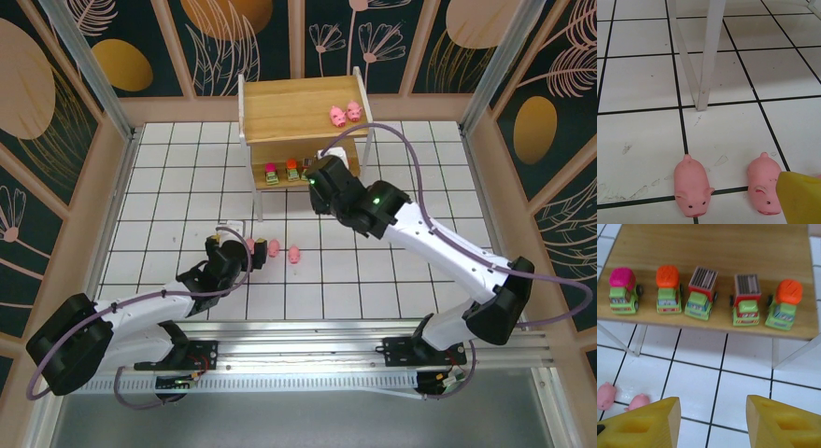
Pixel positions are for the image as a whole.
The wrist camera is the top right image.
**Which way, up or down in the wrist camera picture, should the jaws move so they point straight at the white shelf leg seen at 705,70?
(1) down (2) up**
(2)

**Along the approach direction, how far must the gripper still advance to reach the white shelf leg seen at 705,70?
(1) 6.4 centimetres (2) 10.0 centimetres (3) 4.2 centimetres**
(2)

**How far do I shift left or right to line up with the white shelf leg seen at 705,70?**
right 1.8 centimetres

